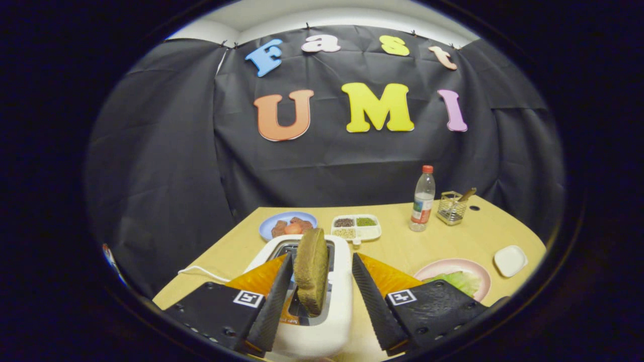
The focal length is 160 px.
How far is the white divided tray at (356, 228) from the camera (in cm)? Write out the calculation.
True span ≈ 16.2 cm
Edge pixels: (330, 229), (381, 229)
Span in the image = 381 − 330 = 51 px
Distance from the camera = focal length × true span / span in the image = 160 × 16.2 / 51 = 50.8 cm
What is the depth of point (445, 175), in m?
0.754
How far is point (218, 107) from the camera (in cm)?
65.5
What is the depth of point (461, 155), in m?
0.706
